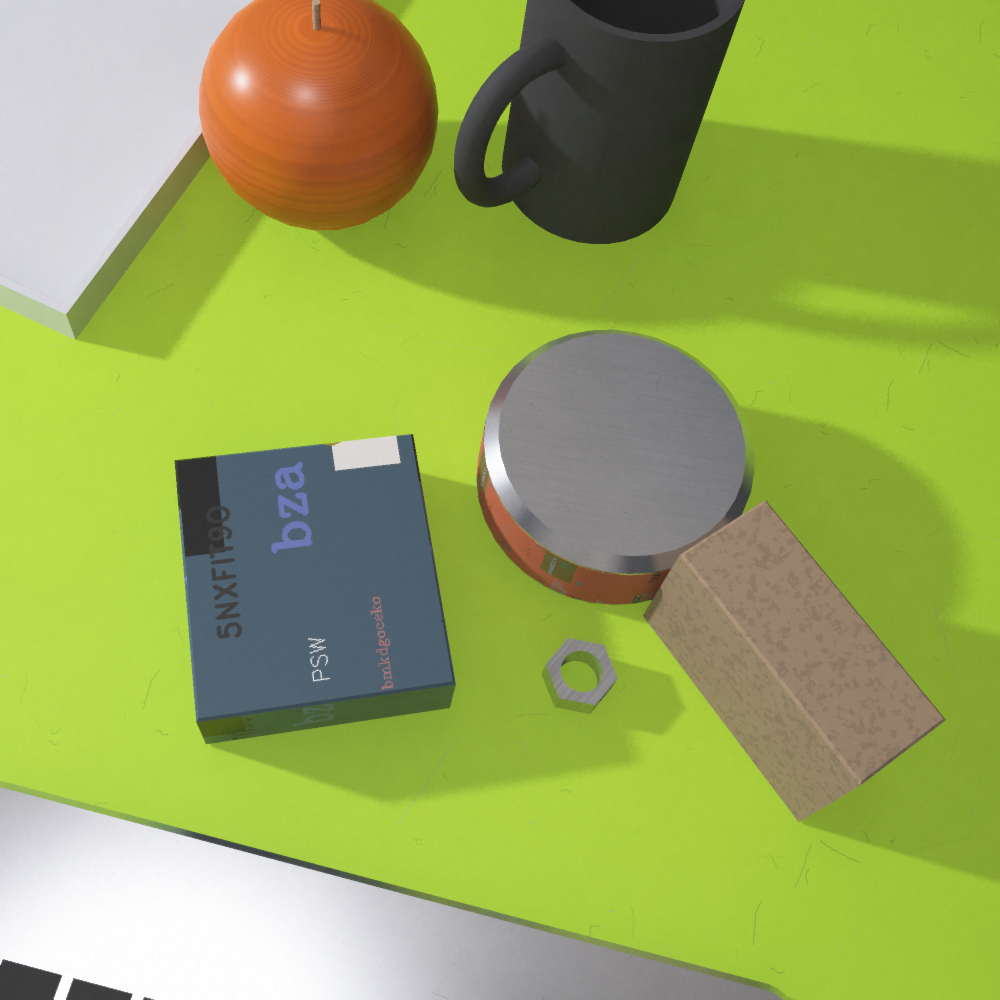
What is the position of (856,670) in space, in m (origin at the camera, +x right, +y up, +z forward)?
(0.097, -0.047, 0.342)

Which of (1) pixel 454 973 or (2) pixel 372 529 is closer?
(1) pixel 454 973

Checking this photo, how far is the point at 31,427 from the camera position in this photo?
1.327 ft

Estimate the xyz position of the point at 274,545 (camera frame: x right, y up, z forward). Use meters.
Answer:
(-0.066, -0.013, 0.368)

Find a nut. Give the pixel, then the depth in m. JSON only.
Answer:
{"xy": [588, 657], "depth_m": 0.385}

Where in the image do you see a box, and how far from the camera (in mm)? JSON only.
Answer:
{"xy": [310, 588], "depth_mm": 363}

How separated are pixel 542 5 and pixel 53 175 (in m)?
0.185

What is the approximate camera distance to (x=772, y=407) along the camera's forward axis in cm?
43.7

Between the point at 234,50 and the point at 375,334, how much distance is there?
0.101 meters

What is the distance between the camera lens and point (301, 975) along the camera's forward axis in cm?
33.3

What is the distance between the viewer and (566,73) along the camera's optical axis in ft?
1.283

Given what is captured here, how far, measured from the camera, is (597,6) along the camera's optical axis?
1.438 feet

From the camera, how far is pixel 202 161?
1.485 feet

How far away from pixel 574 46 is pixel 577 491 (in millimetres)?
135

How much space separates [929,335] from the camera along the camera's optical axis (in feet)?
1.498

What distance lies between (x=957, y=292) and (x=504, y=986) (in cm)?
29.8

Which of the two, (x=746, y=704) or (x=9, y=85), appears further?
(x=9, y=85)

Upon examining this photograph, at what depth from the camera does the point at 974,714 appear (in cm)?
39.6

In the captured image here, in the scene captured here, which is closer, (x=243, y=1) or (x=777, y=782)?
(x=777, y=782)
